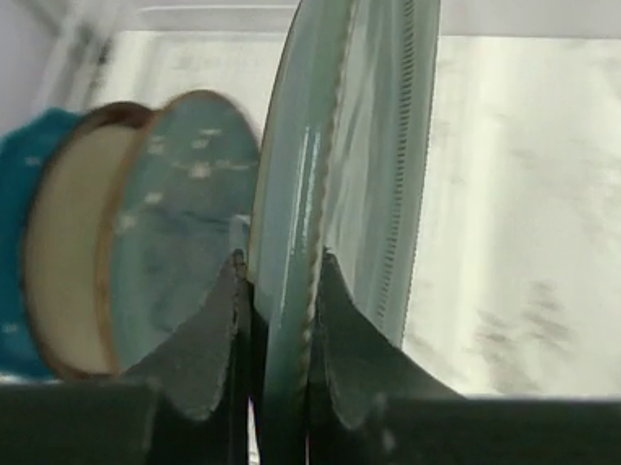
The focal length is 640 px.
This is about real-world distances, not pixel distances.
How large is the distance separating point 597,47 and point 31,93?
530 mm

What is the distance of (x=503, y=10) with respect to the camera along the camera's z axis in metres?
0.529

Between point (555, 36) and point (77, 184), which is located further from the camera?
point (555, 36)

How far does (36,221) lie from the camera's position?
362 mm

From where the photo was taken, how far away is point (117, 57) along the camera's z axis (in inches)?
25.25

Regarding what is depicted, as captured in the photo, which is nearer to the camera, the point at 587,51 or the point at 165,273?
the point at 165,273

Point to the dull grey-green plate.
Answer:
[356,103]

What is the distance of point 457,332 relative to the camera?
0.485 meters

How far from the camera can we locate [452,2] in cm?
52.9

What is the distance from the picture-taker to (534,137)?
1.715 feet

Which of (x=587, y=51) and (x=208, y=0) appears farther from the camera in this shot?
(x=208, y=0)

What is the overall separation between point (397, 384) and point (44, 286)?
0.332 m

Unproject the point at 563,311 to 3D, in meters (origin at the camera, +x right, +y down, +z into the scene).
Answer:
(0.184, 0.057, 0.474)

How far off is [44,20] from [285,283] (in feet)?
2.019

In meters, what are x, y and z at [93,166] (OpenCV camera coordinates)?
(-0.144, -0.044, 0.415)

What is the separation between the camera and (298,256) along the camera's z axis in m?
0.106

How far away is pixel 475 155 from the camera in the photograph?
1.732ft

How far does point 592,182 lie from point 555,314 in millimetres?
110
